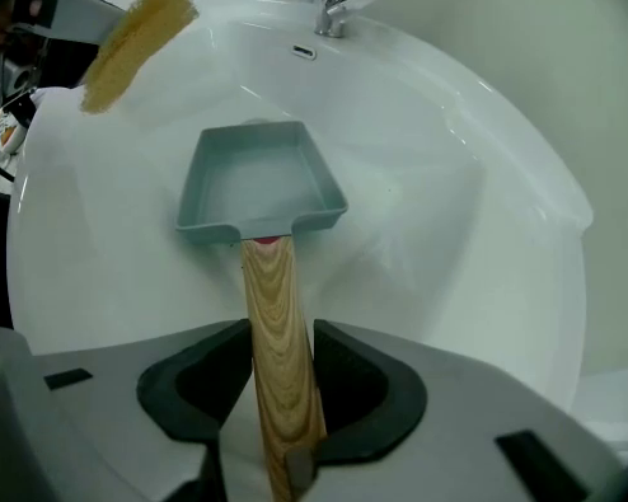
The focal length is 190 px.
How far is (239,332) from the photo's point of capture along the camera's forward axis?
8.9 cm

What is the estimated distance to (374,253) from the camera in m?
0.219

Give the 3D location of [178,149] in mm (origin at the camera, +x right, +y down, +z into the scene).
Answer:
(-216, -163, 236)

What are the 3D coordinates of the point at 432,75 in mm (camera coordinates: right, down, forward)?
(186, -244, 195)

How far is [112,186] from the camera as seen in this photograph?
183 mm

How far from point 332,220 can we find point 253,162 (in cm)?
15.9

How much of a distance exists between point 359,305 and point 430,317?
0.078 metres

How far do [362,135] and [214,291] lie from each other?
28.3cm

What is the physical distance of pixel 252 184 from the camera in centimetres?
22.8

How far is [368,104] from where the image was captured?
220mm

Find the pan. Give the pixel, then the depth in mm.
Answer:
(254, 178), 234 mm

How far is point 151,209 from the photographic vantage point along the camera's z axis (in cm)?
18.7

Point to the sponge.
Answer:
[134, 26]

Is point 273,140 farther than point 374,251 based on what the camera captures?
Yes

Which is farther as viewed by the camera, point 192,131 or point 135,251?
point 192,131

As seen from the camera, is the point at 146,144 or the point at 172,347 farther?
the point at 146,144

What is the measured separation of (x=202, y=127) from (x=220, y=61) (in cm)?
20.7

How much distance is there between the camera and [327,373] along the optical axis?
0.277 ft

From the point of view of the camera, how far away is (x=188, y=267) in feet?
0.569
